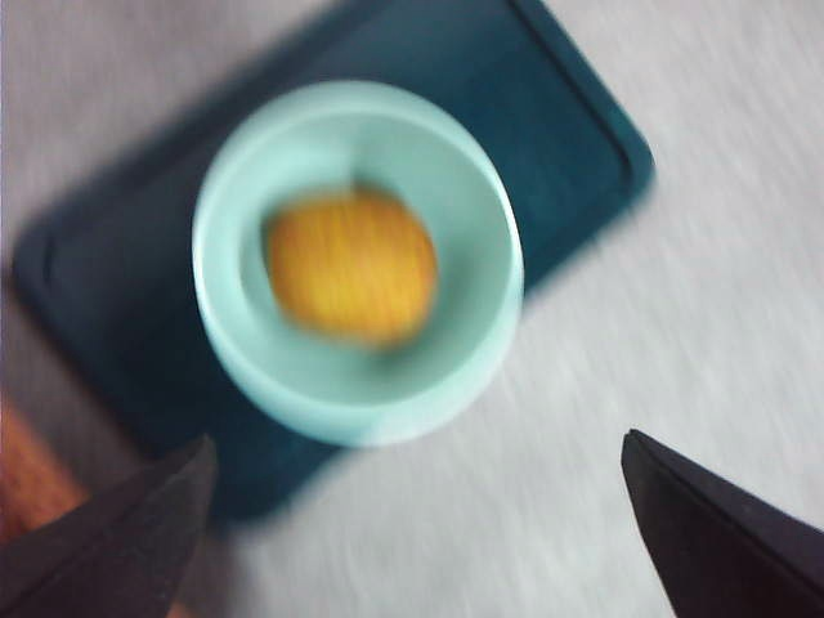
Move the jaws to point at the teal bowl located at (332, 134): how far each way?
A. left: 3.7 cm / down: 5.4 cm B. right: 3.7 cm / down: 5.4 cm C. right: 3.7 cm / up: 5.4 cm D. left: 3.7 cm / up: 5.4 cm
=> D.
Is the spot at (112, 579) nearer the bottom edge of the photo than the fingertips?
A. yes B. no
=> A.
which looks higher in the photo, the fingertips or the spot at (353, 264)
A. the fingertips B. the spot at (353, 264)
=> B.
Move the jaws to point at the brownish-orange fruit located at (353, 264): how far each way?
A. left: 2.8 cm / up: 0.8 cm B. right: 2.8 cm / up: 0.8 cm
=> A.
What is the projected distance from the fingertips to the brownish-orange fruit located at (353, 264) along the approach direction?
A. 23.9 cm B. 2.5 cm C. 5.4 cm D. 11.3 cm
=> D.
